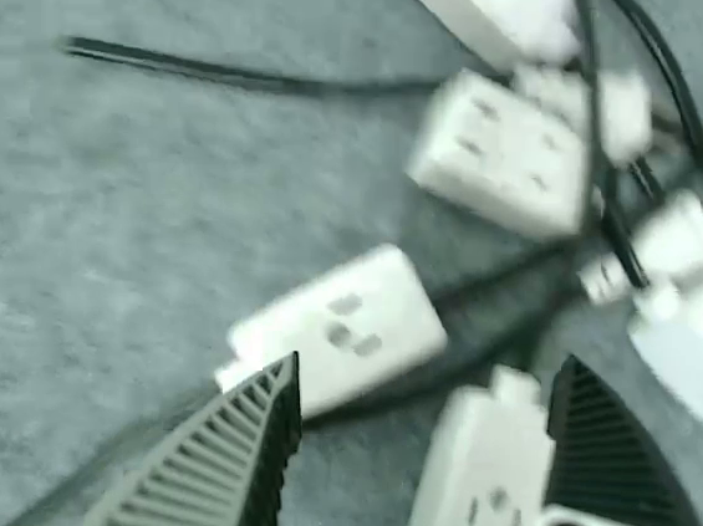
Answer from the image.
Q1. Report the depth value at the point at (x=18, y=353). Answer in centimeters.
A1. In this image, the depth of the point at (x=18, y=353) is roughly 12.8 cm.

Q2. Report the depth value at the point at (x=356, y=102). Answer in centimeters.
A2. In this image, the depth of the point at (x=356, y=102) is roughly 13.5 cm.

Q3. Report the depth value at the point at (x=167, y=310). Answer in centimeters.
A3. In this image, the depth of the point at (x=167, y=310) is roughly 13.1 cm.

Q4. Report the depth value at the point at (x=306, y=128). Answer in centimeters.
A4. In this image, the depth of the point at (x=306, y=128) is roughly 13.4 cm.

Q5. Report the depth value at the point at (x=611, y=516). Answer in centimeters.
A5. In this image, the depth of the point at (x=611, y=516) is roughly 7.7 cm.

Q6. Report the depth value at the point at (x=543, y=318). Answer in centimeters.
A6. In this image, the depth of the point at (x=543, y=318) is roughly 14.6 cm.

